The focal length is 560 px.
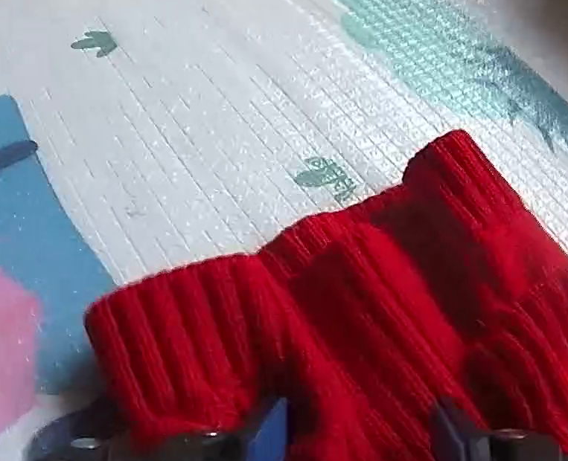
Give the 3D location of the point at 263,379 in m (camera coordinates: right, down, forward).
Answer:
(-0.007, 0.044, 0.162)

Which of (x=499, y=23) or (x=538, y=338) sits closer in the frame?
(x=538, y=338)

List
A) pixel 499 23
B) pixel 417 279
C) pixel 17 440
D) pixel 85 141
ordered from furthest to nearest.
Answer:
1. pixel 499 23
2. pixel 85 141
3. pixel 417 279
4. pixel 17 440

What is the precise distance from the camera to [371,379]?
16.4 centimetres

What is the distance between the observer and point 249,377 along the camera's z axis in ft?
0.530

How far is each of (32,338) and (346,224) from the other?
11.6cm

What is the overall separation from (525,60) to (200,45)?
0.184m

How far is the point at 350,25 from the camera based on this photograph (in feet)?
0.931

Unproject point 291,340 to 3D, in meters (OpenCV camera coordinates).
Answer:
(0.002, 0.033, 0.164)

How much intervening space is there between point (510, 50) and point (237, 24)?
0.158m

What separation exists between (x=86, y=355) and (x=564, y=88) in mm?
282

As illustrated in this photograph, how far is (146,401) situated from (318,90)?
0.160 meters

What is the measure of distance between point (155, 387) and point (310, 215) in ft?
0.263

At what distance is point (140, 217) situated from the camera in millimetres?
202

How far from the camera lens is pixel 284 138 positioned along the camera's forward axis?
23.0 cm

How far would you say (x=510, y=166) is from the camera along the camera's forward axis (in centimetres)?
24.0

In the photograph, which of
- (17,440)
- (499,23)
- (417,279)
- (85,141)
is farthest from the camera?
(499,23)

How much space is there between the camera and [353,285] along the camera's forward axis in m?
0.177

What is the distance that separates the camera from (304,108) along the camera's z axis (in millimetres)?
242

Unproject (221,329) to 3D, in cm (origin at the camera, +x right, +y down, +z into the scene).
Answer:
(-1.9, 2.9, 16.5)

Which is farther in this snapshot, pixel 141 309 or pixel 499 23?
pixel 499 23

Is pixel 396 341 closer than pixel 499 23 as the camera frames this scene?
Yes

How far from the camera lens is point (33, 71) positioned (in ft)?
0.793
